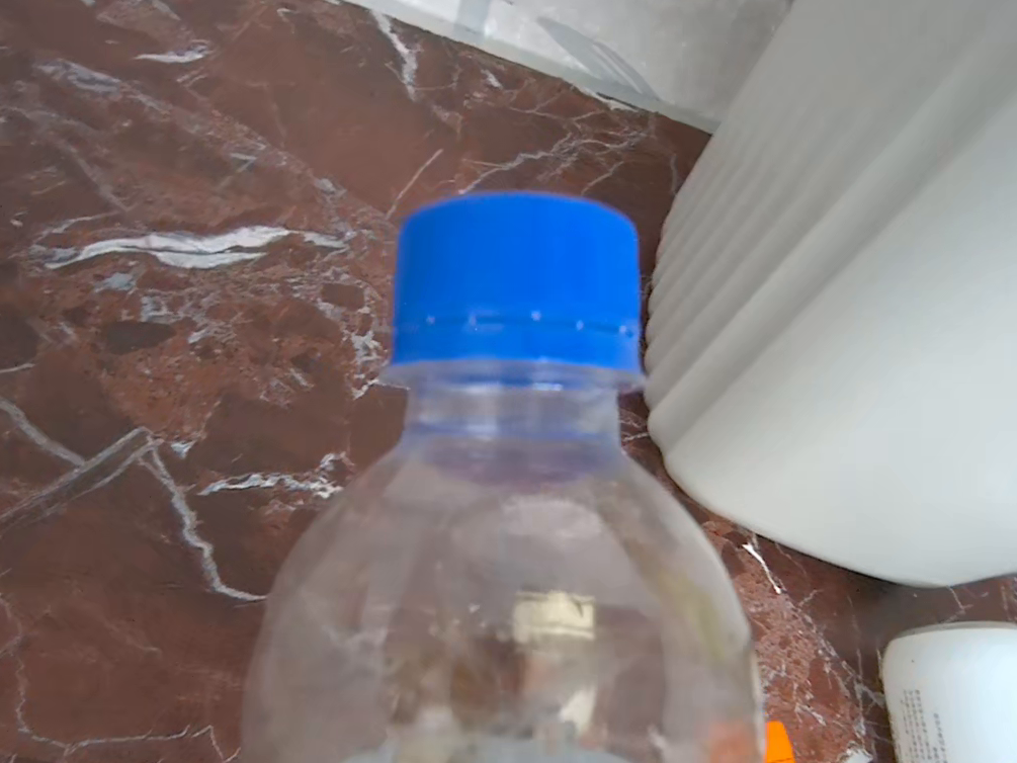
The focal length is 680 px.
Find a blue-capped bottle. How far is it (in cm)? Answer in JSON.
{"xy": [496, 617], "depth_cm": 6.5}
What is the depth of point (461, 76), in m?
0.41
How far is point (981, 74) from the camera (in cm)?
16.2
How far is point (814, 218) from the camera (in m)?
0.22
